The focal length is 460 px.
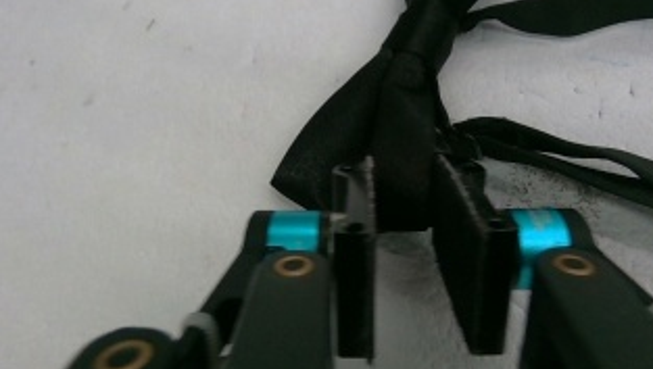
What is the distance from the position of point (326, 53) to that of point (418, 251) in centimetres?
6.7

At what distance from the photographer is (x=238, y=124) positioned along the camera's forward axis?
0.136 meters

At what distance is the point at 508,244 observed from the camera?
0.067 metres

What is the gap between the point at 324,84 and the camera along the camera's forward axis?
0.441ft

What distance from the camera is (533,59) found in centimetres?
12.2

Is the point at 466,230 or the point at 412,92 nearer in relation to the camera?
the point at 466,230

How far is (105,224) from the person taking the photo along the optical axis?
13.5 centimetres

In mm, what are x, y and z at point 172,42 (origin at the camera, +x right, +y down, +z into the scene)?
(-51, -47, 153)

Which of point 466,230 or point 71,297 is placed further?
point 71,297

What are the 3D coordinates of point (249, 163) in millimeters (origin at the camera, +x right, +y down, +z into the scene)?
(-22, -6, 131)

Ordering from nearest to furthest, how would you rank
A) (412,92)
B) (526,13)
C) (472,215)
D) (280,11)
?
1. (472,215)
2. (412,92)
3. (526,13)
4. (280,11)

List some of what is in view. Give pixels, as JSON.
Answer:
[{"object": "black bow tie", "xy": [407, 84]}]

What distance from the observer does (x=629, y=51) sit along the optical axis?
4.59 inches

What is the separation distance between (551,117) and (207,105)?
3.91 inches

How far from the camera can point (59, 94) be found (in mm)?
156

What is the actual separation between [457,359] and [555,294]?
0.050 m

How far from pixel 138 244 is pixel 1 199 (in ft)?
0.171

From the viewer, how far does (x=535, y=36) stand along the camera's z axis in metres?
0.124
